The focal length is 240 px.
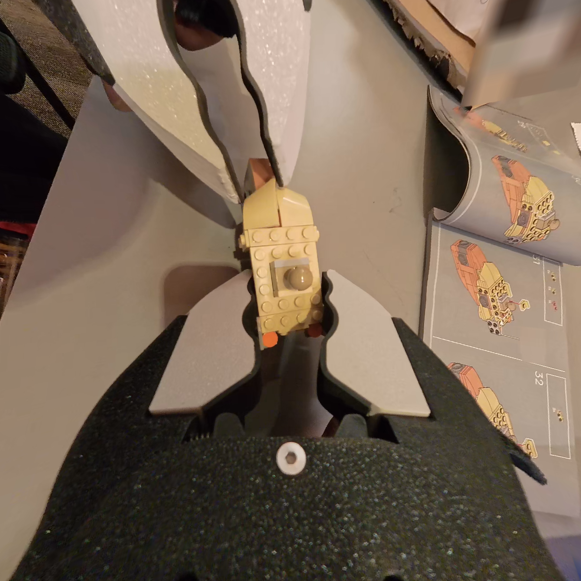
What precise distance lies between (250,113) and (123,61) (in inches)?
4.86

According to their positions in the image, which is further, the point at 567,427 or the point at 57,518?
the point at 567,427

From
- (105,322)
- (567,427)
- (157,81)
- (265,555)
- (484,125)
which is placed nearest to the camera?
(265,555)

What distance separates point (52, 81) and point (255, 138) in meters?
1.47

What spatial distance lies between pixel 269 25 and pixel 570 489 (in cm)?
31.0

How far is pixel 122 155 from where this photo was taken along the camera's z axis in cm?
15.8

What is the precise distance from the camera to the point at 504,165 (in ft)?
0.55

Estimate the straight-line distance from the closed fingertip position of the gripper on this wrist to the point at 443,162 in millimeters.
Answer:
181

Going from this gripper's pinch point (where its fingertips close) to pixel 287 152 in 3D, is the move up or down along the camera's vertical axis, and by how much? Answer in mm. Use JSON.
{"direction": "up", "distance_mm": 49}

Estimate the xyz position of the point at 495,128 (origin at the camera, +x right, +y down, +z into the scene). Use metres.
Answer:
(0.183, -0.145, 0.218)

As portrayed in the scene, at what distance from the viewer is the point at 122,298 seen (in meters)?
0.14

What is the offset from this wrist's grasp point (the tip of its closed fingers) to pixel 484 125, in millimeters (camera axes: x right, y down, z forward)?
(169, -135, 69)

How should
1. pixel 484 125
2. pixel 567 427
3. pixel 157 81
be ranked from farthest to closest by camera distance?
1. pixel 484 125
2. pixel 567 427
3. pixel 157 81

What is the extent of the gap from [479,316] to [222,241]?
0.19m

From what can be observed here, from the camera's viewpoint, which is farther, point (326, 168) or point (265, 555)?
point (326, 168)

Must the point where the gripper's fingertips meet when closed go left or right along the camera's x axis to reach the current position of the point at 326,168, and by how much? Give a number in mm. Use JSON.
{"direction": "right", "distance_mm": 28}

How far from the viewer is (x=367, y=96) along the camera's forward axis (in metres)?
0.21

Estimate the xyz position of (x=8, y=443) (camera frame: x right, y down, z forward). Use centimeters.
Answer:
(-13.4, 7.3, 11.6)

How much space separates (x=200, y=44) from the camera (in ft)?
0.41

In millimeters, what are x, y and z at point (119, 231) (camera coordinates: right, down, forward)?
(-104, -35, 147)

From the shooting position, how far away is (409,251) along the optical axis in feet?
0.61

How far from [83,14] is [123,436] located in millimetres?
119

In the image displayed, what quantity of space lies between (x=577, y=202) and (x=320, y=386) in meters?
0.24

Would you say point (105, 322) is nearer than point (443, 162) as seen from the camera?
Yes

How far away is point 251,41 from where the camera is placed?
0.268 ft

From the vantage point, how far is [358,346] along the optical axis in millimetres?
81

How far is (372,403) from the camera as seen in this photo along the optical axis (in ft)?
0.21
